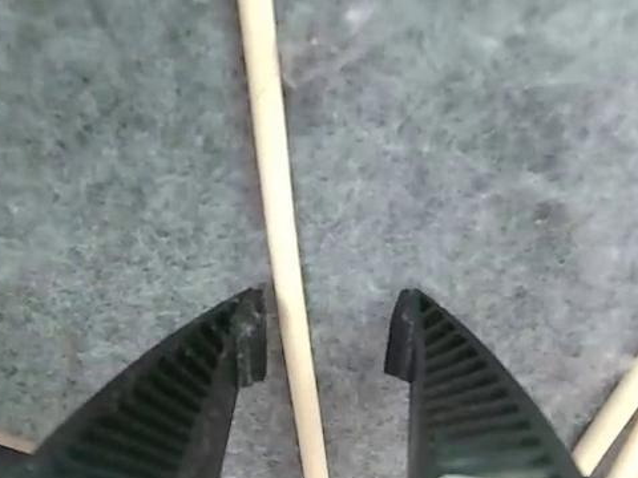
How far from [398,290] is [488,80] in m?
0.046

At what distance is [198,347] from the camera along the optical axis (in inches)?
4.25

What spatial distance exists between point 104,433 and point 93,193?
48 mm

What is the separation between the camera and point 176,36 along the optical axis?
4.11 inches

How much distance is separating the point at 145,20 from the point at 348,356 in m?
0.080

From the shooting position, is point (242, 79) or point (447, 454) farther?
point (242, 79)

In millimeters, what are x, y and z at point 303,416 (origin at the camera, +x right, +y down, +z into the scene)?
(-4, 40, 139)

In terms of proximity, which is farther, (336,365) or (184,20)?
(336,365)

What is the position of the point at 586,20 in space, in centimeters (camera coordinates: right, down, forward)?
(4.8, -3.9, 10.7)

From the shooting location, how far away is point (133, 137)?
0.112 m

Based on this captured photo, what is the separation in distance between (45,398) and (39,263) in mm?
34

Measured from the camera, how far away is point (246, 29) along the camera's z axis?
0.102m

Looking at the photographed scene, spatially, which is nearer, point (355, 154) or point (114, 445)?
point (114, 445)

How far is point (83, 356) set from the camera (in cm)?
13.1

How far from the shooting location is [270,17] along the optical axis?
102 mm

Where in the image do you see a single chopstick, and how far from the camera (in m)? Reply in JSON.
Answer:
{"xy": [273, 213], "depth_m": 0.117}

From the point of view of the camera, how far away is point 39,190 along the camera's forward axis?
0.115 meters

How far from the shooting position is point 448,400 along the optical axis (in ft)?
0.316
